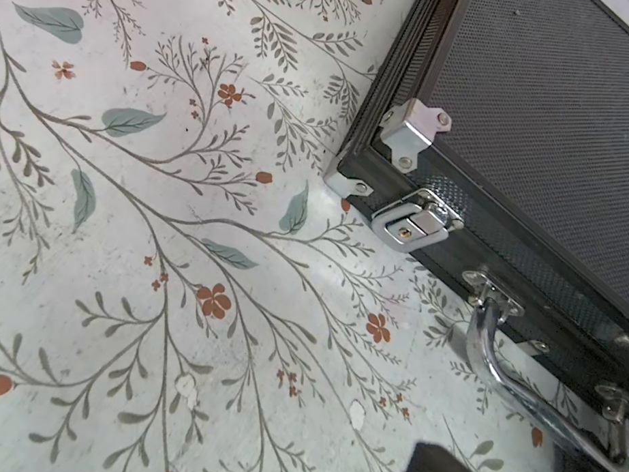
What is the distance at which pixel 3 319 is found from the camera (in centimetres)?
14.9

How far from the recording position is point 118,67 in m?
0.20

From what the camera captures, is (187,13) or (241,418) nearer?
(241,418)

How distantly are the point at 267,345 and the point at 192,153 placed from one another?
0.09m

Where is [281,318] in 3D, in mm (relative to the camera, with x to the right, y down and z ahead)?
(-17, 35, 212)

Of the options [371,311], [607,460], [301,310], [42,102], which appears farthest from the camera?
[607,460]

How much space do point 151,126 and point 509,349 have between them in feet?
0.73

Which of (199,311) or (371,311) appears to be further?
(371,311)

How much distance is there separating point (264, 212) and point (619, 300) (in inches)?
6.33

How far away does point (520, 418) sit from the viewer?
274mm

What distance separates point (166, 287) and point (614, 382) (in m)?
0.23

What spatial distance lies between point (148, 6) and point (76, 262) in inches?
5.27

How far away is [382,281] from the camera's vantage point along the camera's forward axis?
251 millimetres

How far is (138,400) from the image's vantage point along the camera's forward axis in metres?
0.17

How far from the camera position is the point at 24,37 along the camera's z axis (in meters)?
0.18

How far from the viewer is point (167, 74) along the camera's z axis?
0.708 ft

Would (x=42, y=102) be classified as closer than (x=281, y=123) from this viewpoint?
Yes

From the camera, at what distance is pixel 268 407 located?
19.7 centimetres

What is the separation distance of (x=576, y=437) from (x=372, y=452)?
4.15 inches

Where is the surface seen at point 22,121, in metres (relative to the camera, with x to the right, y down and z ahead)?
(-0.124, -0.046, 0.171)

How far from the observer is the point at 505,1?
28.1 centimetres

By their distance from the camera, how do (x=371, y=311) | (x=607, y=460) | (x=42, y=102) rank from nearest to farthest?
1. (x=42, y=102)
2. (x=371, y=311)
3. (x=607, y=460)

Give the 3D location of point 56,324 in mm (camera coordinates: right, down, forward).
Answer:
(-98, 32, 159)
